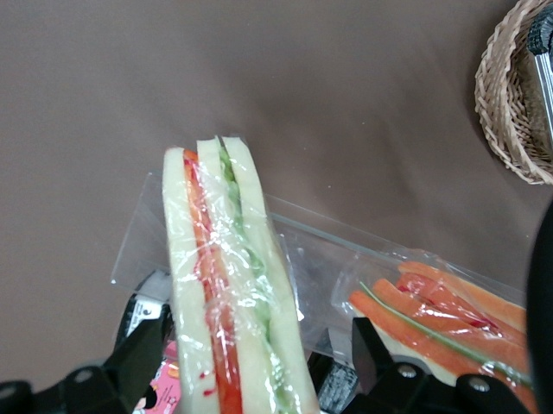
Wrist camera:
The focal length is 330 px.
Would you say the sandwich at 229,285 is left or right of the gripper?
Left

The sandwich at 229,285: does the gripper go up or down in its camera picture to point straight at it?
Up

